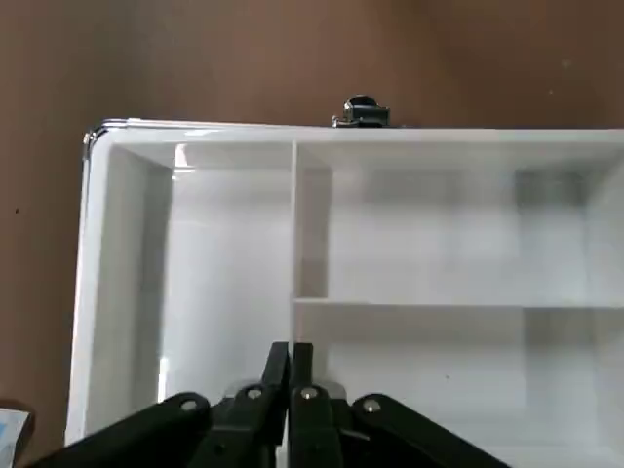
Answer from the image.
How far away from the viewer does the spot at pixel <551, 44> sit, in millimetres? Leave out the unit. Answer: 289
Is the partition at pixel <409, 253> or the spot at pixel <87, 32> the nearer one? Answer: partition at pixel <409, 253>
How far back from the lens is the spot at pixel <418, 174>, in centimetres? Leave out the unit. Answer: 19.0
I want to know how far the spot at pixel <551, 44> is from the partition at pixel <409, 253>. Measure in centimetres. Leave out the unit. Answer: 23.0
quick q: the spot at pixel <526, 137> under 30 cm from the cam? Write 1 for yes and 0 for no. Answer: 1
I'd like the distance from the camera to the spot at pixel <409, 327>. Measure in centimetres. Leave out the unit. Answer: 19.2
